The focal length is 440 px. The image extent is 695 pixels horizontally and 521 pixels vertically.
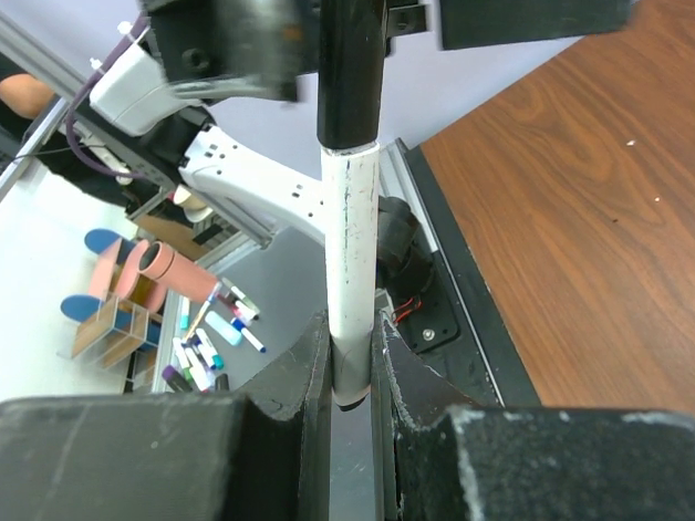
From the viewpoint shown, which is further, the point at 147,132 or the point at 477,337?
the point at 477,337

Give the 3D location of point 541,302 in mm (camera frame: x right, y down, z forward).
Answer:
(206, 45, 456)

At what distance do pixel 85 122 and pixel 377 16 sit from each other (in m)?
0.439

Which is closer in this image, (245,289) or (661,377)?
(661,377)

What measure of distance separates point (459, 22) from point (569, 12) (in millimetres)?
43

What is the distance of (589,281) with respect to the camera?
43.7 cm

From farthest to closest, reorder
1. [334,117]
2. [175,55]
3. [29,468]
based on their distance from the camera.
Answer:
[175,55] → [334,117] → [29,468]

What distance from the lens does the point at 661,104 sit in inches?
19.29

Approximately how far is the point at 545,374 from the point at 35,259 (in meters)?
2.601

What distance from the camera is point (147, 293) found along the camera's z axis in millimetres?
2418

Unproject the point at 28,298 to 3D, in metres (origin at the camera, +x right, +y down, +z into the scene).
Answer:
(-1.572, 0.185, 2.148)

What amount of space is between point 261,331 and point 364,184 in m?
0.634

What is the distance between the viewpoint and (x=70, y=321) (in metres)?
2.270

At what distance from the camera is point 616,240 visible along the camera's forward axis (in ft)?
1.447

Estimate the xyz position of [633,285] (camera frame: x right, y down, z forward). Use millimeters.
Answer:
(275, 24, 409)

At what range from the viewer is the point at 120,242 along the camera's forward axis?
8.359ft

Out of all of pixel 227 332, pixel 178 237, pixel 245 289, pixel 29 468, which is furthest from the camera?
pixel 178 237

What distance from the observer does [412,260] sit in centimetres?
50.7

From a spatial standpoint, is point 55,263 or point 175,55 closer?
point 175,55

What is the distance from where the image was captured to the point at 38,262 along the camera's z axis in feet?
7.481

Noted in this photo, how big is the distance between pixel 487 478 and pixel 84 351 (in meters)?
2.602

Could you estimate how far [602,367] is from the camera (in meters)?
0.389

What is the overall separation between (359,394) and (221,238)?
3.444 feet
